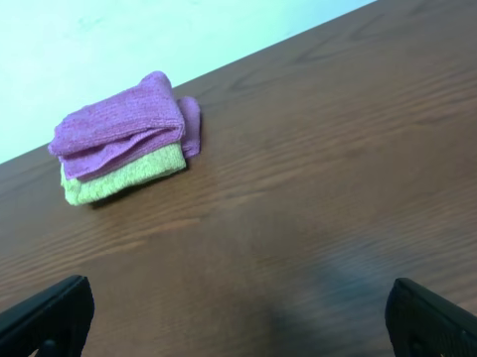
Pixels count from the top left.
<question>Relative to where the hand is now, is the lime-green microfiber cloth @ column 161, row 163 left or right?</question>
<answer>Left.</answer>
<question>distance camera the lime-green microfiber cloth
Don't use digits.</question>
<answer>Thirty-eight centimetres.</answer>
